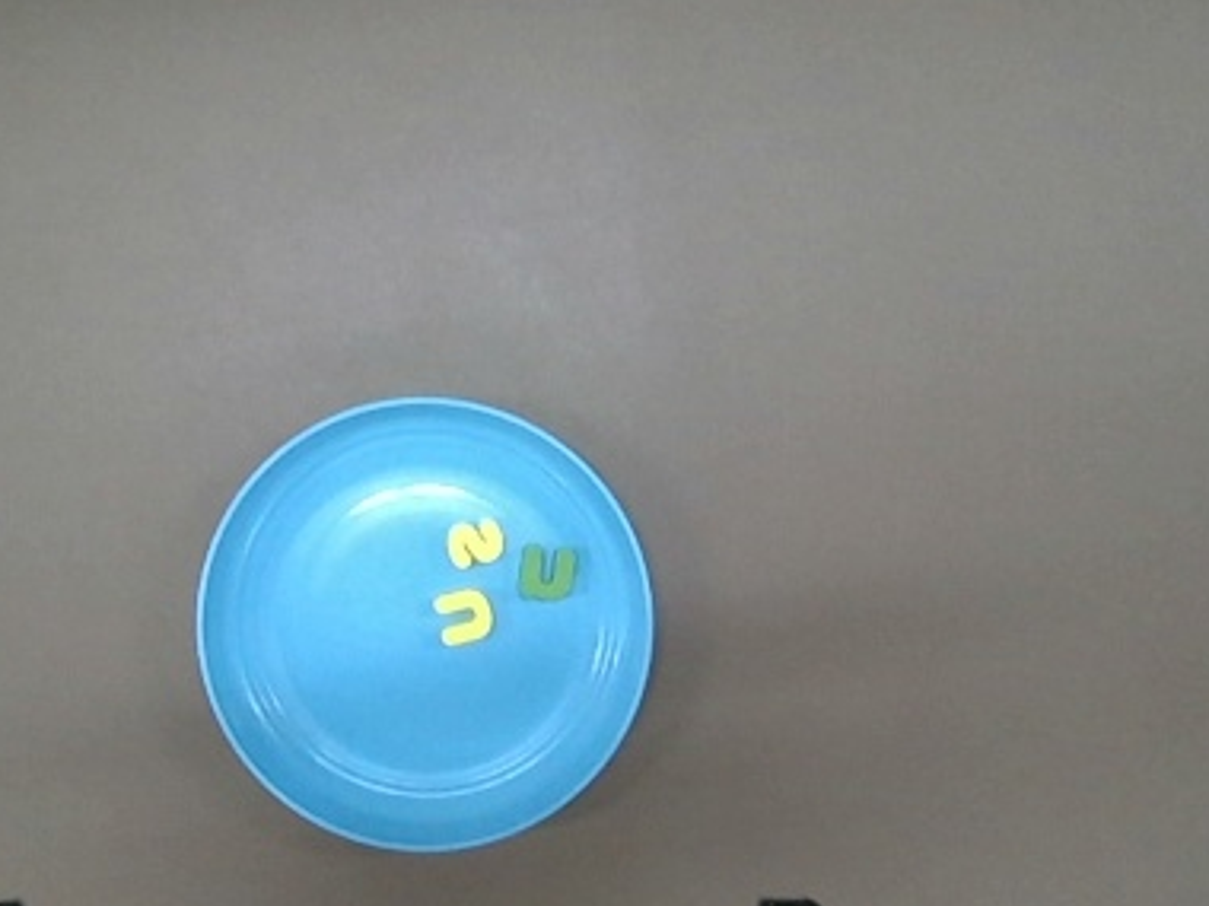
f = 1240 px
Does the blue plate measure less than 10 cm from side to side?
no

